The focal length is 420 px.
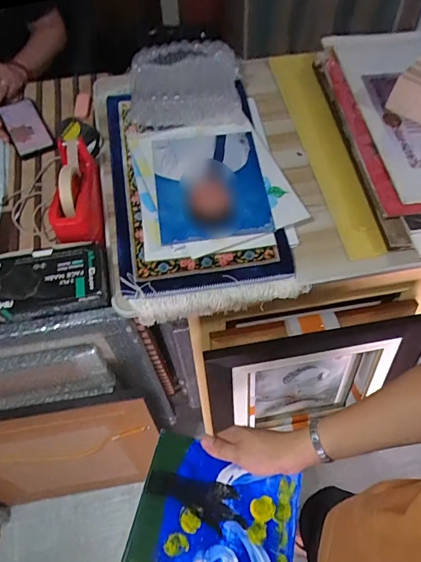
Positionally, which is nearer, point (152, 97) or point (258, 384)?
point (152, 97)

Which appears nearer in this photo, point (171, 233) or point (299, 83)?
point (171, 233)

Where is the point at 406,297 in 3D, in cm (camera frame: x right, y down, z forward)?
(44.3, 3.8, 92.6)

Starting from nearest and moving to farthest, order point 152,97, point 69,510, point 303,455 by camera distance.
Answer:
point 303,455 < point 152,97 < point 69,510

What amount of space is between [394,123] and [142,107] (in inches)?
19.67

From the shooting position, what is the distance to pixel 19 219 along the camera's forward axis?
2.695ft

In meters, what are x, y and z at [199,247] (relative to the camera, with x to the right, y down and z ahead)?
(-0.019, -0.057, 0.723)

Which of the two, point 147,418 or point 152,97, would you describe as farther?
point 147,418

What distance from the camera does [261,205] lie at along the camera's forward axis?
759 mm

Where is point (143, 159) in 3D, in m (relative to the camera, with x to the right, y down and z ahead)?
(-0.128, -0.232, 0.818)

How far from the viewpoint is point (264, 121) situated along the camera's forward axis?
90.9cm

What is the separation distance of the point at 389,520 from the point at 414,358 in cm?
57.3

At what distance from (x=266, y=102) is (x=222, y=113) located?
0.512ft

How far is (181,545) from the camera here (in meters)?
0.463

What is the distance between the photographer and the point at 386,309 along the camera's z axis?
90.7cm

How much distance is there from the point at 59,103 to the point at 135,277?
1.702 ft

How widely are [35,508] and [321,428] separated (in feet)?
3.693

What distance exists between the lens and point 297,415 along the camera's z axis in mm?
1248

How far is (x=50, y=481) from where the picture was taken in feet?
3.642

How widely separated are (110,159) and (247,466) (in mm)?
635

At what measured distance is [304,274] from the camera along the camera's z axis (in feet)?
2.356

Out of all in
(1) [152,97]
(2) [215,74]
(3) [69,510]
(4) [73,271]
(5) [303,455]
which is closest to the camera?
(5) [303,455]

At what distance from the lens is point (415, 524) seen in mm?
374
